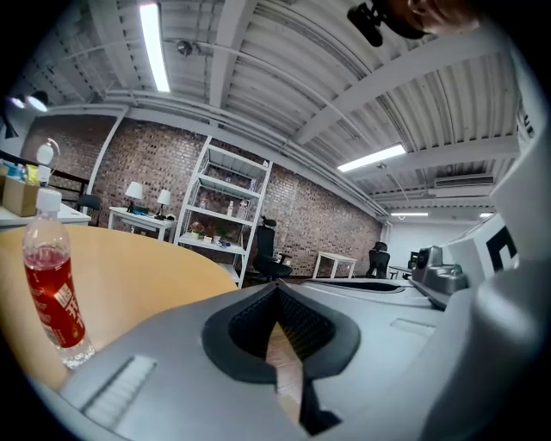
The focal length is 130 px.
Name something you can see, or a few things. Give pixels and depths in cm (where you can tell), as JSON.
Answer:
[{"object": "bottle", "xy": [52, 276]}, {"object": "ribbed metal ceiling", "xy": [283, 77]}, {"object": "rough brick wall", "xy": [173, 171], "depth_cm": 184.4}]

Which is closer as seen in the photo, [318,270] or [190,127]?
[190,127]

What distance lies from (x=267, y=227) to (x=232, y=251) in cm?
75.1

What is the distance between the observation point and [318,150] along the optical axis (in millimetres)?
2722

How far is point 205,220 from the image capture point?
2096 mm

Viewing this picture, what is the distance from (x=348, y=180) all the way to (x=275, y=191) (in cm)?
188.4

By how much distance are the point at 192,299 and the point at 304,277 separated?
3080 millimetres

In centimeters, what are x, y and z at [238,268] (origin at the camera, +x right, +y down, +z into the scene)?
(-71.3, 92.3, 234.1)

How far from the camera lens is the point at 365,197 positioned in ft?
11.769

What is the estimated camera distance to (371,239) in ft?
14.689

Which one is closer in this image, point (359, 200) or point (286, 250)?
point (286, 250)

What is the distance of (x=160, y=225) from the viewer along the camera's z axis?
1197 mm

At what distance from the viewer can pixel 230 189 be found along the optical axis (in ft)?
6.304

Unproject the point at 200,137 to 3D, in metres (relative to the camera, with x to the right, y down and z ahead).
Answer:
(-1.441, -1.564, 2.013)

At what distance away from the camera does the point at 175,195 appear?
1.873 metres

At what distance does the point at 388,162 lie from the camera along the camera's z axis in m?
1.900

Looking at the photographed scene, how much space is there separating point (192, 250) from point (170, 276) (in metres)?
1.980
